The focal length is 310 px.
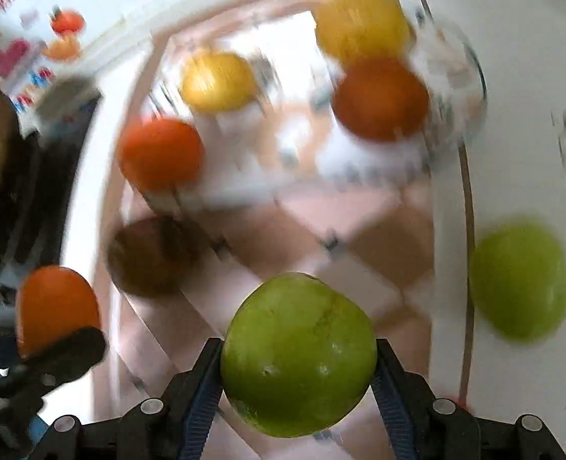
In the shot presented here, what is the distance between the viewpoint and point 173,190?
0.217m

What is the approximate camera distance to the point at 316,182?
178 millimetres

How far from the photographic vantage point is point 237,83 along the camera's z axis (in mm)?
191

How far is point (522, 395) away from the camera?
118 mm

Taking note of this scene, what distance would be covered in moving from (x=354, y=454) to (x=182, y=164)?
21.7 cm

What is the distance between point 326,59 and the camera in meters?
0.212

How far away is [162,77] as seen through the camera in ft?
1.006

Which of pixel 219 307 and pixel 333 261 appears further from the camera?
pixel 219 307

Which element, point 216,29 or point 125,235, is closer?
point 125,235

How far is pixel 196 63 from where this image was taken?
0.188 meters

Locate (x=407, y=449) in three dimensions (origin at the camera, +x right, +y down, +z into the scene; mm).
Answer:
(29, 51, 57)

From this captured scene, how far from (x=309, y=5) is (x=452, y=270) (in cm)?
26.7

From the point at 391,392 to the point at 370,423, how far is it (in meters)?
0.104

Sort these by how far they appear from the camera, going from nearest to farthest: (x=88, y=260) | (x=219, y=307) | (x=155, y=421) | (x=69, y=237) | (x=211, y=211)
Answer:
1. (x=155, y=421)
2. (x=219, y=307)
3. (x=211, y=211)
4. (x=88, y=260)
5. (x=69, y=237)

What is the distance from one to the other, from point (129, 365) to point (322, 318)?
0.235m

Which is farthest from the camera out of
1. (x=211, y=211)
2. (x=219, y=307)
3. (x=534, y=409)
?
(x=211, y=211)

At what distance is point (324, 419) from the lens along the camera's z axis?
0.079m

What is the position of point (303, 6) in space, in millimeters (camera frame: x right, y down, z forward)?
(16, -221, 250)

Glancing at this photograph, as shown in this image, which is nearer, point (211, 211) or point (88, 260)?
point (211, 211)

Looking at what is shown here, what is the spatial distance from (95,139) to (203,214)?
0.793 feet

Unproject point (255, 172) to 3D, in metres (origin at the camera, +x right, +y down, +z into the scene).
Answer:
(-0.018, -0.039, 0.209)

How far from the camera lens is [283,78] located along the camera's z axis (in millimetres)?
224

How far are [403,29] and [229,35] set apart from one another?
19.6 cm
